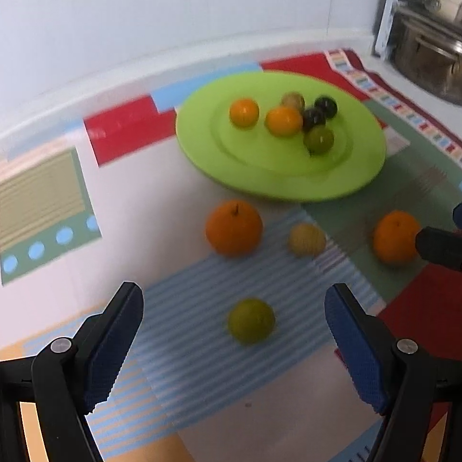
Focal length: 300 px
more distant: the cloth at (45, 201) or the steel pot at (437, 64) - The steel pot.
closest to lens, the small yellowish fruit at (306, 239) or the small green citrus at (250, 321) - The small green citrus.
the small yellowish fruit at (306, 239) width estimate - 3 centimeters.
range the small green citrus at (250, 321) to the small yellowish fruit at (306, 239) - 7 centimeters.
